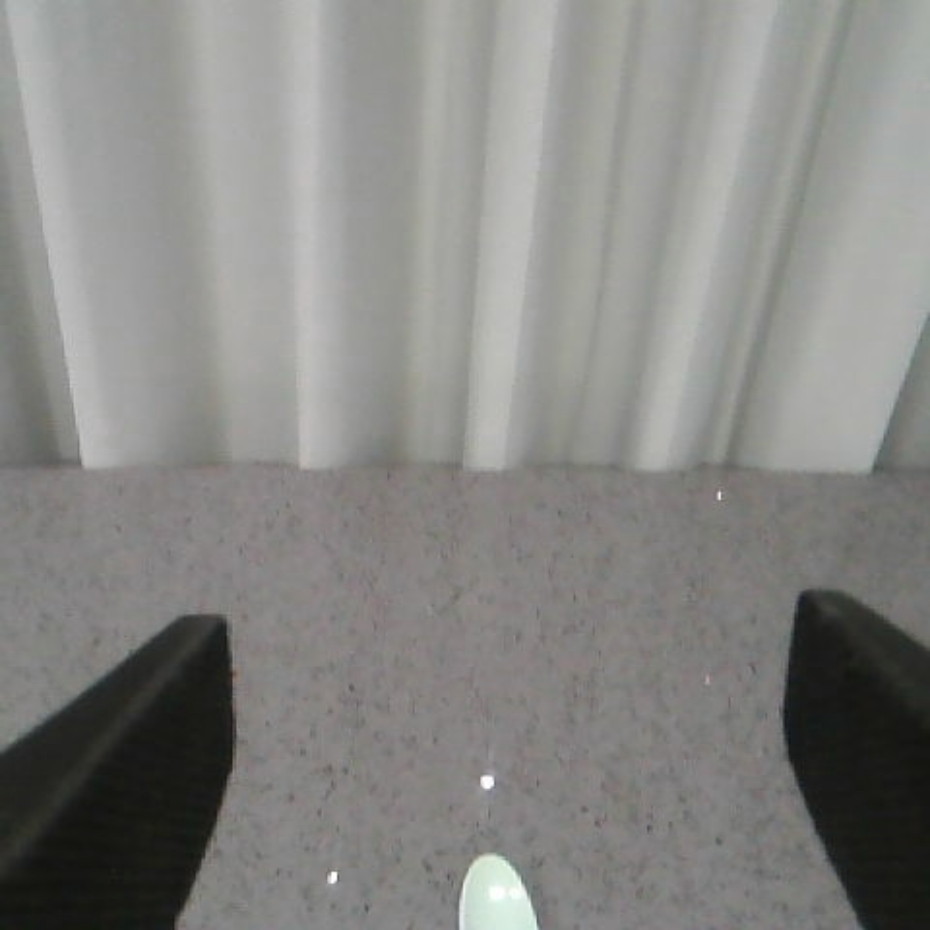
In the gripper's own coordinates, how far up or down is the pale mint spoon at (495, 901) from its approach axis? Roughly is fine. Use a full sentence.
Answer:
The up/down offset of the pale mint spoon at (495, 901) from the tool axis, in the tool frame, is 28 centimeters down.
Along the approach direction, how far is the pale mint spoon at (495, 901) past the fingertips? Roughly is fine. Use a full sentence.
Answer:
Along where the gripper points, the separation between its tips and the pale mint spoon at (495, 901) is 22 centimeters.
